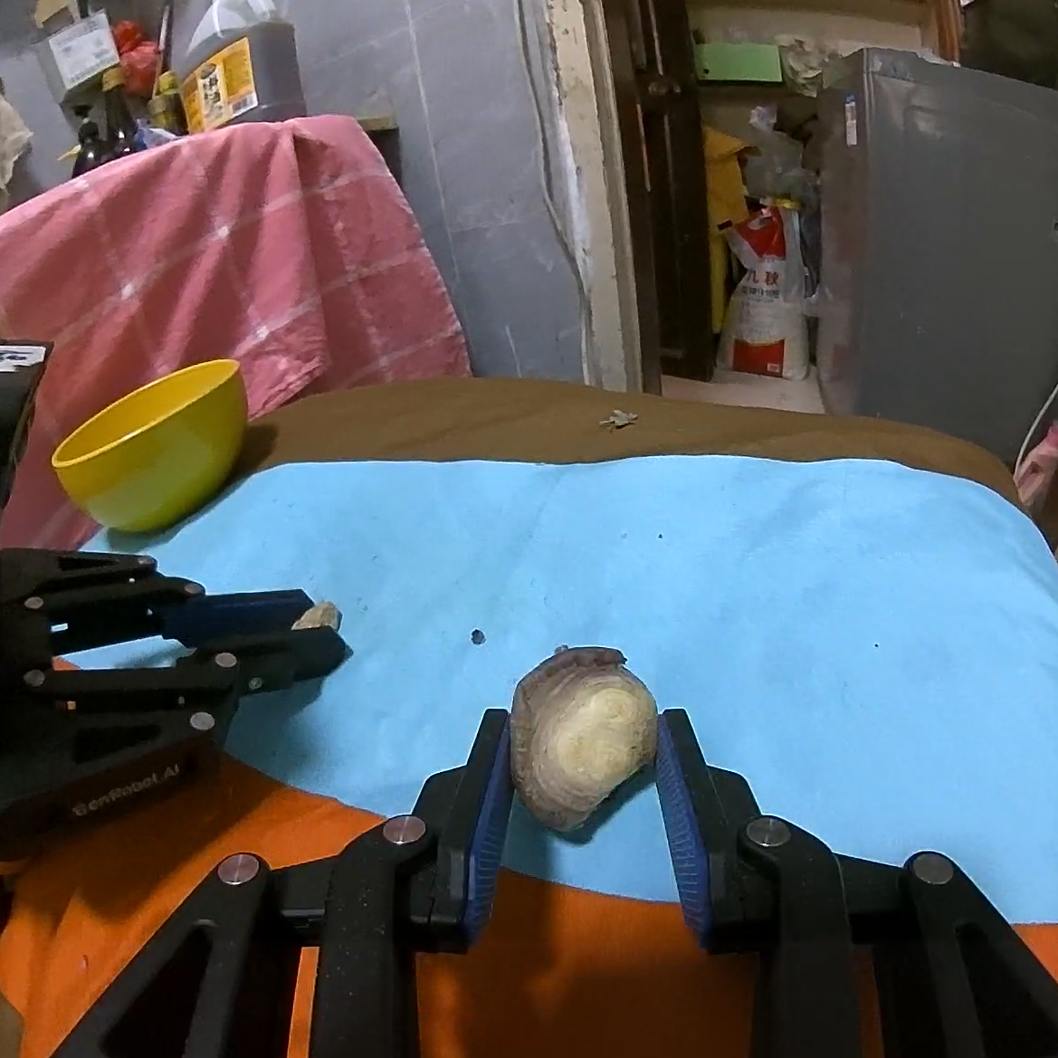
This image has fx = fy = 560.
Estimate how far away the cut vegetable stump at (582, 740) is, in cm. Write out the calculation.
True size ~ 3.1 cm
Edges: (524, 676), (622, 783)
Apparent size = sqrt((622 - 524)**2 + (783 - 676)**2) = 145 px
Depth = focal length * true size / apparent size = 560 * 3.1 / 145 = 12.0 cm
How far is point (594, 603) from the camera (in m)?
0.172
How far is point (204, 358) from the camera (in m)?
0.349
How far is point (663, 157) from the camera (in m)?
1.035
